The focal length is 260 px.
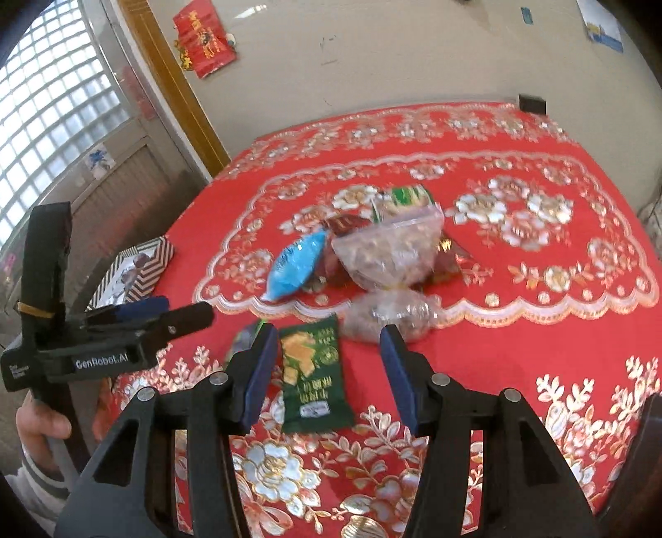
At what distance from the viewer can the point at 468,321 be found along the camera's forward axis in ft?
0.560

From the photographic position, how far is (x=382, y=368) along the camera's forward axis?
17.3 cm

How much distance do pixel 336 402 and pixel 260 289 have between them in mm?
151

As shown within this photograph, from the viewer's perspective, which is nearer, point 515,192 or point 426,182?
point 515,192

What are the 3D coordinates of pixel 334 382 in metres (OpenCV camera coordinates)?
(0.004, 0.078, 0.166)

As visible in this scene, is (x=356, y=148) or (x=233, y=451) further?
(x=356, y=148)

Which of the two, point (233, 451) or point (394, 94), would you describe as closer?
point (233, 451)

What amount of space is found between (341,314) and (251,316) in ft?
0.305

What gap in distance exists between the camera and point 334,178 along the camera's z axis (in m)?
0.365

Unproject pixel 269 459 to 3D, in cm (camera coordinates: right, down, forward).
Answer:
(-4.3, 14.1, 14.8)

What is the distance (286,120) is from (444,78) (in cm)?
46.9

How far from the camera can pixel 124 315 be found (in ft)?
0.556

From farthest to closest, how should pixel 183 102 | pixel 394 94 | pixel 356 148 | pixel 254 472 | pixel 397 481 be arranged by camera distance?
pixel 183 102 → pixel 394 94 → pixel 356 148 → pixel 254 472 → pixel 397 481

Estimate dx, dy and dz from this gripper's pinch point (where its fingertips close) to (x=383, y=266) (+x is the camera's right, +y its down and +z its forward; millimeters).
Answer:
(38, -39, 48)

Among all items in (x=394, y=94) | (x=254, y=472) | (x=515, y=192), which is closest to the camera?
(x=254, y=472)

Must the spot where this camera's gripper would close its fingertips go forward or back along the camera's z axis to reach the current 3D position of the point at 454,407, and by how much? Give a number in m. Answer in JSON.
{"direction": "back", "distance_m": 0.071}

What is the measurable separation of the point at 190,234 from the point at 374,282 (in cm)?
37.7

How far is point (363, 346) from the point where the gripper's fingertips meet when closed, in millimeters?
69

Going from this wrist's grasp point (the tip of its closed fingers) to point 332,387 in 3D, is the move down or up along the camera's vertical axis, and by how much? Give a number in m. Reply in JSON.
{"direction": "down", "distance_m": 0.045}

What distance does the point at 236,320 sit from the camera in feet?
0.811

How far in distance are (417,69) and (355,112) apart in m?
0.208

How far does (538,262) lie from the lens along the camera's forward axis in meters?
0.174

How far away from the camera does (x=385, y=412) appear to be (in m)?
0.151

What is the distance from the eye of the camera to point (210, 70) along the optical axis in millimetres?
539

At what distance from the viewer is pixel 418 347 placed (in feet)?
0.569

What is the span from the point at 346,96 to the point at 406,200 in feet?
1.686

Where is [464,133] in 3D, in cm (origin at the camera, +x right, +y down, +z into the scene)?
(23.8, -23.9, 35.1)
